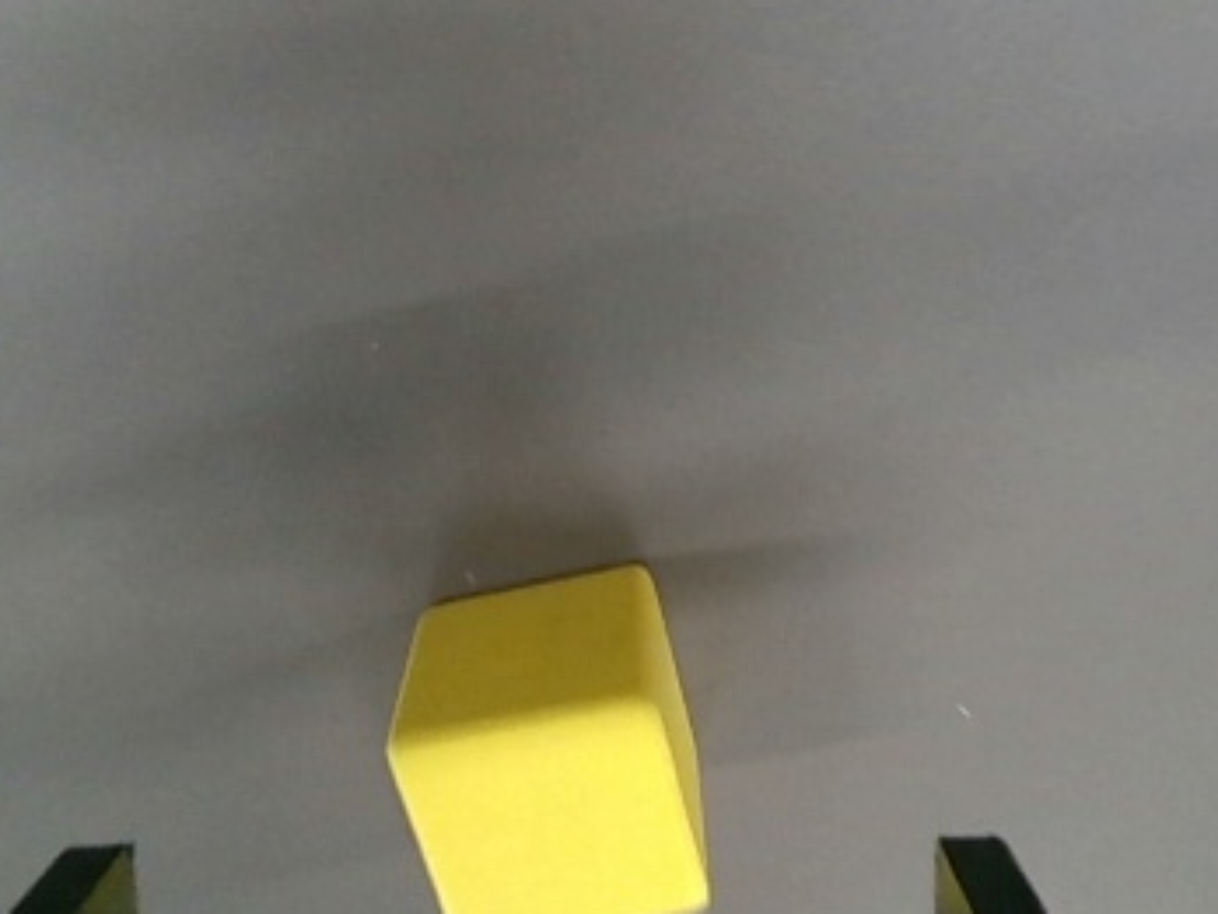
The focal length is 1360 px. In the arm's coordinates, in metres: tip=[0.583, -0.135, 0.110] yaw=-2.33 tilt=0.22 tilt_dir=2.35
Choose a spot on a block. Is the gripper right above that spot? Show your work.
Block: at (551, 765)
Spot straight below the gripper: (572, 474)
Error right in the image ≈ -0.003 m
Error up in the image ≈ -0.036 m
Image right, in the arm's axes = (cos(yaw), sin(yaw)) = (cos(-2.33), sin(-2.33)) = (-0.688, -0.725)
Image up, in the arm's axes = (-sin(yaw), cos(yaw)) = (0.725, -0.688)
Move = error right × image right + error up × image up = -0.003 × (-0.688, -0.725) + (-0.036) × (0.725, -0.688) = (-0.024, 0.027) m
New position = tip + move = (0.583, -0.135) + (-0.024, 0.027) = (0.559, -0.108) m
Length of the move = √((-0.024)² + 0.027²) = 0.036 m
Lined up (within 0.02 m)? 0.036 ≥ 0.02, so no
